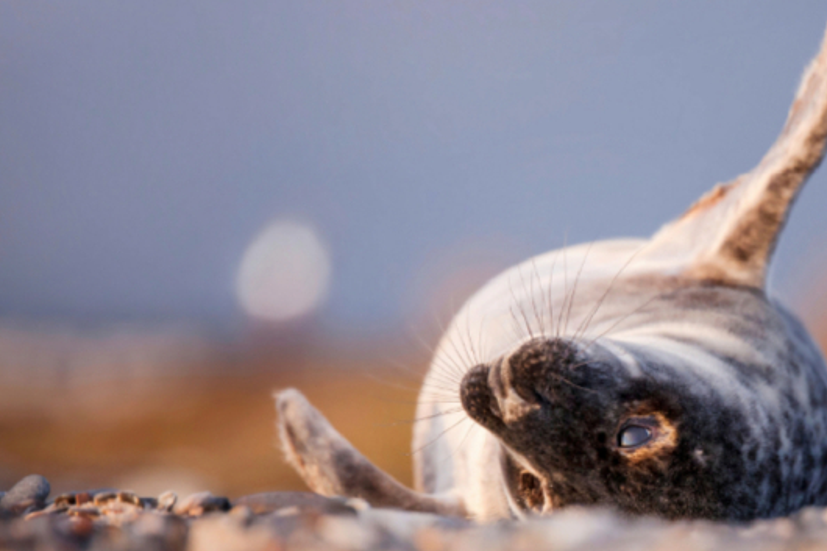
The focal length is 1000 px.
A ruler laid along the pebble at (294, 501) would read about 3.4 inches.
